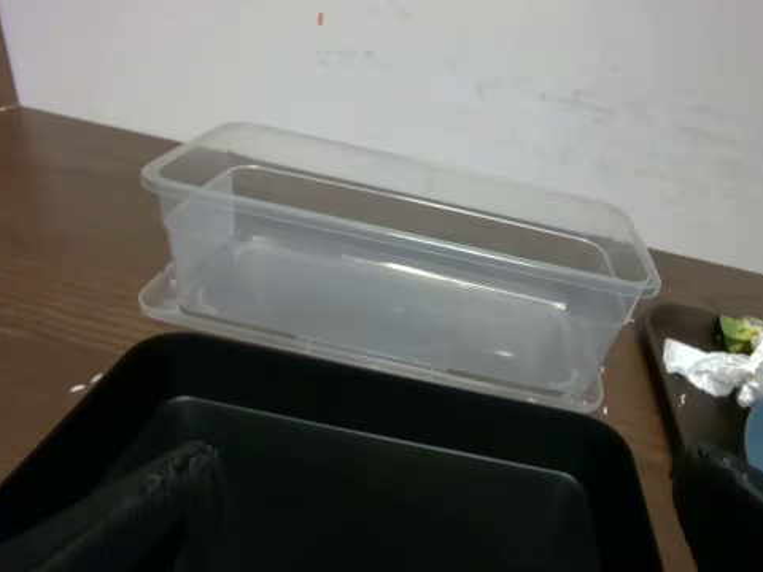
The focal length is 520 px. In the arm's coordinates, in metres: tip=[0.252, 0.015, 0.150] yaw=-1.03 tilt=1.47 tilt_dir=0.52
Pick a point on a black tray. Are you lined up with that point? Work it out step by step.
Black tray: at (396, 474)
Going straight down, the gripper lands: below the picture
Gap right in the picture ≈ 0.006 m
Gap up in the picture ≈ 0.121 m
Picture right, in the arm's axes = (cos(yaw), sin(yaw)) = (cos(-1.03), sin(-1.03)) = (0.515, -0.857)
Picture up, in the arm's axes = (-sin(yaw), cos(yaw)) = (0.857, 0.515)
Move = gap right × picture right + gap up × picture up = 0.006 × (0.515, -0.857) + 0.121 × (0.857, 0.515) = (0.107, 0.057) m
Target = tip + move = (0.252, 0.015) + (0.107, 0.057) = (0.359, 0.072) m
Length of the move = √(0.107² + 0.057²) = 0.121 m
Lined up (within 0.02 m)? 0.121 ≥ 0.02, so no
